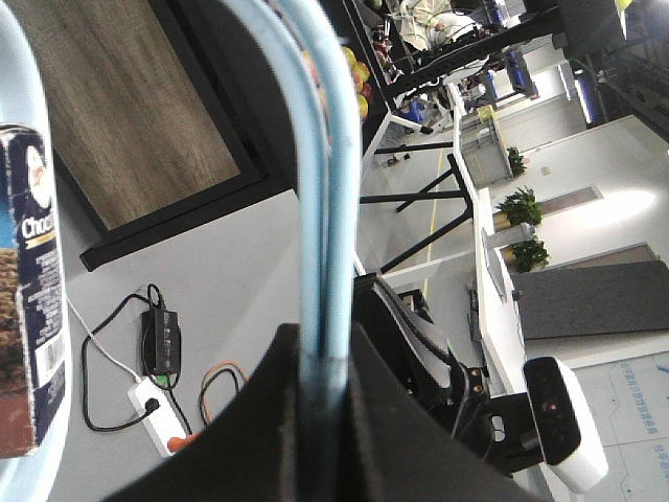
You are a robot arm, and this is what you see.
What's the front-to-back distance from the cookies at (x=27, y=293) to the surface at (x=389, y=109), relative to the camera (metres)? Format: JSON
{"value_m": 1.44}

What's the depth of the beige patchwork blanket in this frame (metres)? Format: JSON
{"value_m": null}

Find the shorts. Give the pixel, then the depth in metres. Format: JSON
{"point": null, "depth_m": null}

